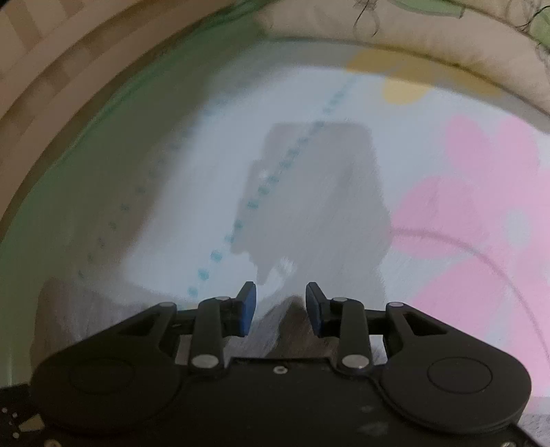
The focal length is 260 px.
Please tell me the depth of the surface at (65, 159) as seen from the camera. A rough figure will do. Spell it out.
Answer:
Forty-three centimetres
Not the pixel distance, the real one: how far is the surface at (487, 170) from the spot @ (413, 38)? A rough figure will do. Spell it out.
Answer:
Twenty-four centimetres
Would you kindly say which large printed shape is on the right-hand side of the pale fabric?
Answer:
A pink flower
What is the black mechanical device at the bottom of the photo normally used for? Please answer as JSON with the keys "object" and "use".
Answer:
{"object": "robot gripper", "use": "grasping and holding things"}
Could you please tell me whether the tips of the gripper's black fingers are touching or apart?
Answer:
The tips of the gripper's fingers are apart.
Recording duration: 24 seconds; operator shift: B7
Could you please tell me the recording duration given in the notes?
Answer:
The recording duration is 24 seconds.
